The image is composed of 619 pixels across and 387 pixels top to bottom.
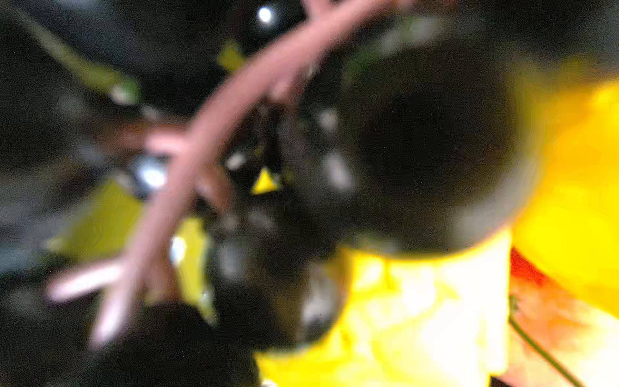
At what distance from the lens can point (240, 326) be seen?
0.042 m

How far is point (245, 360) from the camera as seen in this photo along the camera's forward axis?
0.039 m

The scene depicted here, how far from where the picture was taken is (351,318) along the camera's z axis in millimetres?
50
